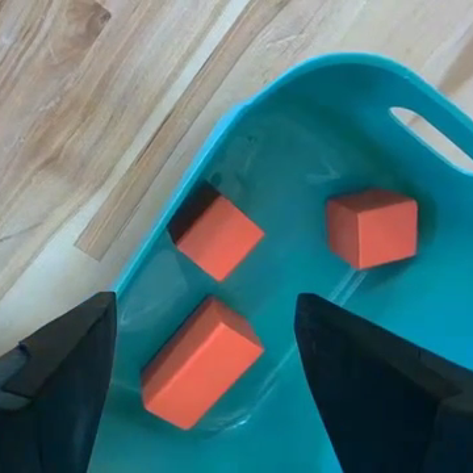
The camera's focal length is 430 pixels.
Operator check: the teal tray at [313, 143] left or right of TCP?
Should be right.
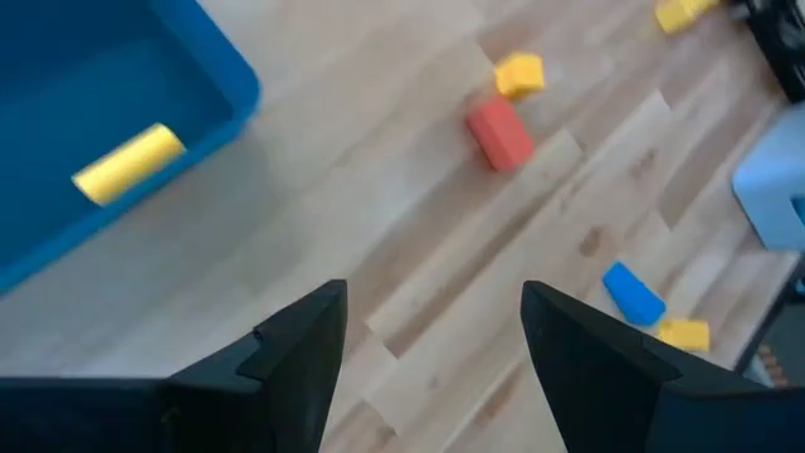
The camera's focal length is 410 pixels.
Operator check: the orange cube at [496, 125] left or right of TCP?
Should be right.
